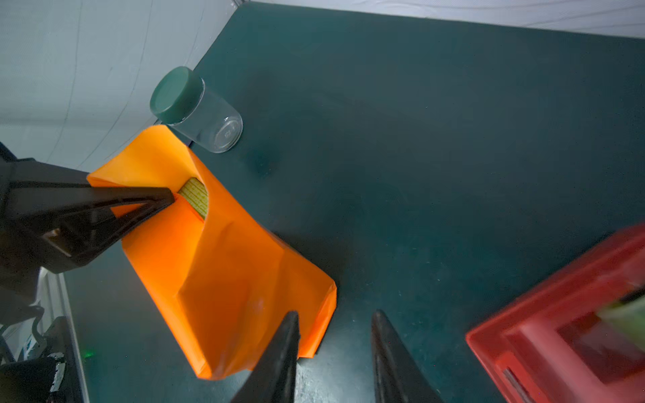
the 3d offset from hand to the green lid at (180, 87) in hand frame
Answer:
Left 21.3 centimeters; up 7.5 centimeters; forward 29.3 centimeters.
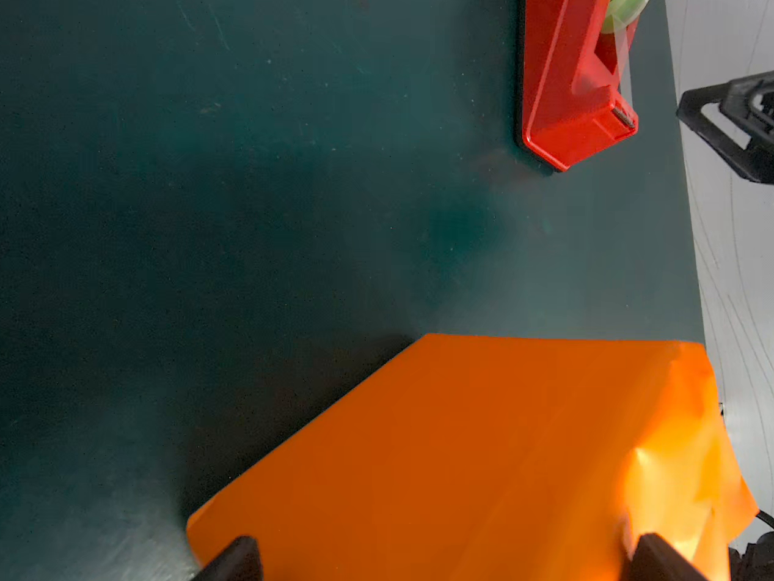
the 3d offset from hand to the red tape dispenser at (581, 13) in hand frame
Answer:
Right 9.0 centimeters; up 14.2 centimeters; forward 26.3 centimeters.
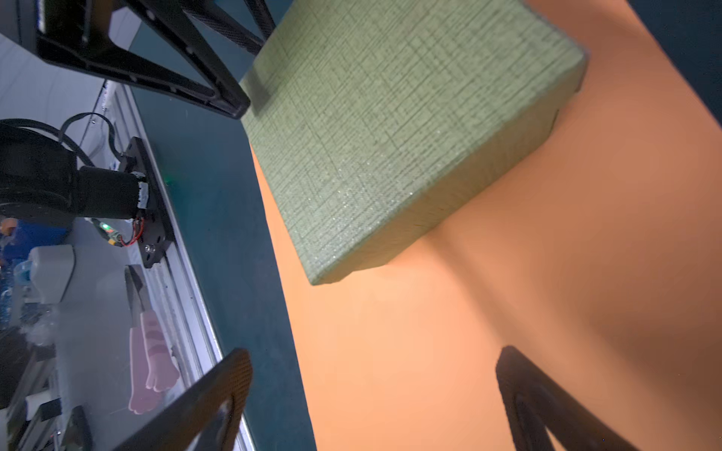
the 3d offset from hand to the orange sheet at (572, 267) in hand frame
Answer:
Right 11.1 centimeters; up 0.8 centimeters; forward 4.9 centimeters.
